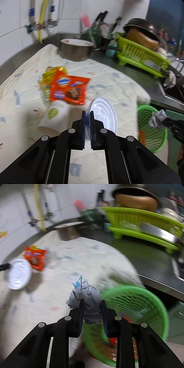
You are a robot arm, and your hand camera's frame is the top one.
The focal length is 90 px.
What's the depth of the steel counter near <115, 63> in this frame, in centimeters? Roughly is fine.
approximately 52 centimeters

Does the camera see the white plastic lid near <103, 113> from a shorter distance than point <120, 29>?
yep

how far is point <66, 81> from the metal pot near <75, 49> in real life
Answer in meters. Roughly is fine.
approximately 0.26 meters

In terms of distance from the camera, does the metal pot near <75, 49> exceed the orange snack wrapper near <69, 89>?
yep

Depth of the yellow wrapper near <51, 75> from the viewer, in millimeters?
approximately 210 millimeters

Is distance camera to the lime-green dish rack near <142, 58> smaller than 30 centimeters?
nope

